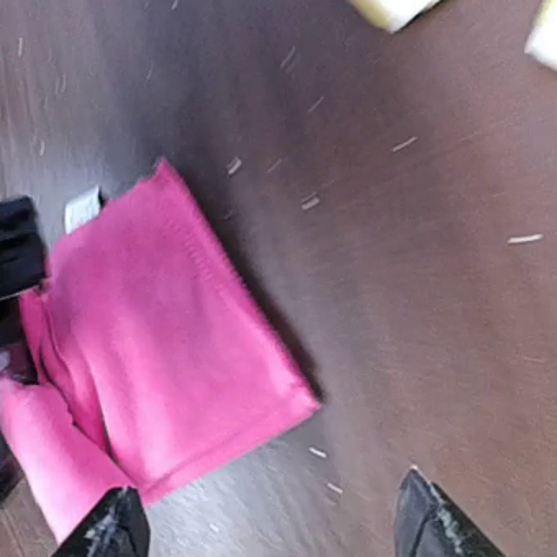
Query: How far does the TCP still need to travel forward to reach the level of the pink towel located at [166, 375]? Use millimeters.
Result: 169
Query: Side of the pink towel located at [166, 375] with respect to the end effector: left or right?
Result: left
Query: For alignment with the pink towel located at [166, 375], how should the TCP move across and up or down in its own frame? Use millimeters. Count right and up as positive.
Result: [-55, -108]
